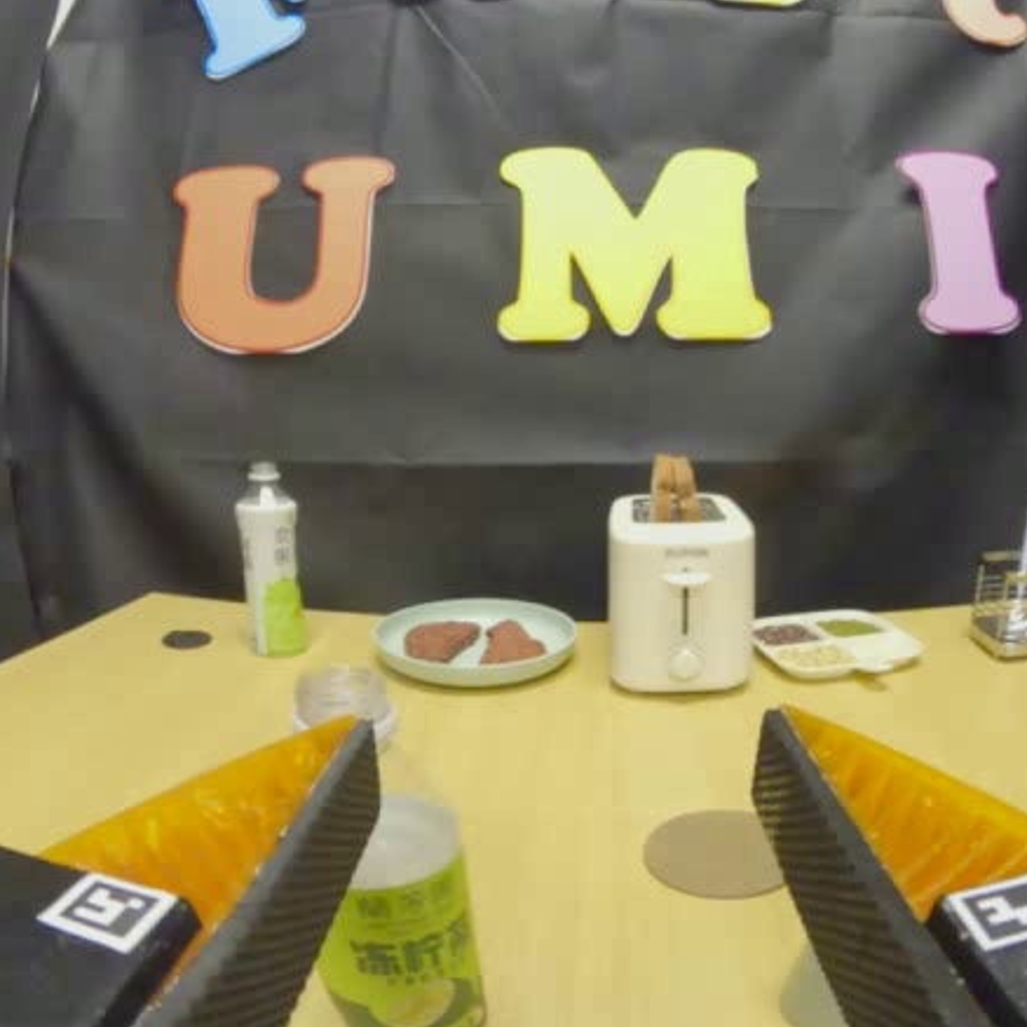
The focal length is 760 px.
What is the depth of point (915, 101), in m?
0.939
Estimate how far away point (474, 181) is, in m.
0.934
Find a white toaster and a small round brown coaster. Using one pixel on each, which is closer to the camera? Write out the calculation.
White toaster: pixel (676, 561), depth ≈ 58.7 cm
Small round brown coaster: pixel (706, 854), depth ≈ 35.3 cm
Compare the depths: 35.3 < 58.7
Closer: small round brown coaster
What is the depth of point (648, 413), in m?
0.912
